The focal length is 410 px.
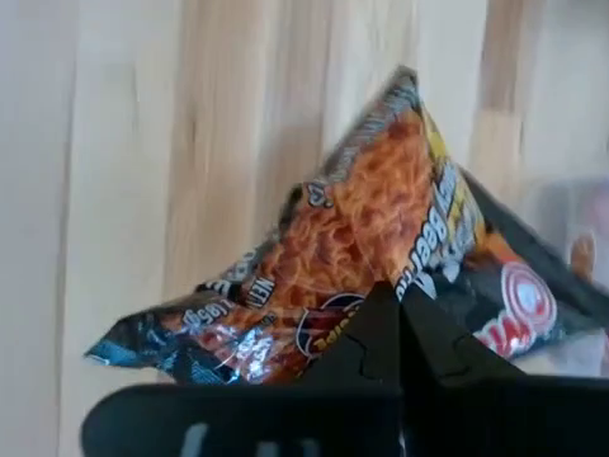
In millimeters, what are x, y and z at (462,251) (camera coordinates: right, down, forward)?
(50, 7, 126)

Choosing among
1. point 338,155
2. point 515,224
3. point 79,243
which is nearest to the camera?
point 338,155

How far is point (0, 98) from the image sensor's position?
199 millimetres

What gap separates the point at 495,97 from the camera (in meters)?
0.254

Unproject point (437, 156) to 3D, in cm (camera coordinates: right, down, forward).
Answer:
(4.2, -2.3, 12.7)

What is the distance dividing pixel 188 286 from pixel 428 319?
0.558 ft

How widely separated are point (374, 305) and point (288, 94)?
16.6 centimetres

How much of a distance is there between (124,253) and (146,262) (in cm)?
1.1

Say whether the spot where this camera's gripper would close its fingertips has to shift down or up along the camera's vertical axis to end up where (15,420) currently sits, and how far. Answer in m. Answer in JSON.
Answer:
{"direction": "down", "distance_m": 0.075}

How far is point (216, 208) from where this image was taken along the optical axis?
0.224 meters

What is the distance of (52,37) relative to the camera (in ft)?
0.658

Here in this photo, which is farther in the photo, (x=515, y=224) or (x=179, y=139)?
(x=179, y=139)

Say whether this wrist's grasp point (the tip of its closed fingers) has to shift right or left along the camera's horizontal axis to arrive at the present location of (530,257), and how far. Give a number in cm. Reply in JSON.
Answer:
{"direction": "right", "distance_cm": 6.0}

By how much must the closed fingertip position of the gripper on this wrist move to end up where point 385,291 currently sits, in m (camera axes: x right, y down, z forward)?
(-0.003, -0.004, -0.010)

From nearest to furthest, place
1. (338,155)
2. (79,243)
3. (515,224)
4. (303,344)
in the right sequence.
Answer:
(303,344), (338,155), (515,224), (79,243)

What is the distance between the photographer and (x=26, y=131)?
0.202m

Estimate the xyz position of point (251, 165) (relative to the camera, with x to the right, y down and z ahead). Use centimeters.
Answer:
(-2.8, -3.4, 22.6)

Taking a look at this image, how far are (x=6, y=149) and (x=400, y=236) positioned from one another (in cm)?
19.0

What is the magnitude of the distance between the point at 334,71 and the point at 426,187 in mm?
136

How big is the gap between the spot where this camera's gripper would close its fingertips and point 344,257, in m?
0.017

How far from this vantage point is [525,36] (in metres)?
0.254

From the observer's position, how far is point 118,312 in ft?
0.720

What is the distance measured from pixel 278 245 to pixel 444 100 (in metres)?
0.182

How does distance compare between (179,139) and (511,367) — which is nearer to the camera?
(511,367)

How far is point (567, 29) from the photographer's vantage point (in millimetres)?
261

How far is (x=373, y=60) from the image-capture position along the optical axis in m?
0.234
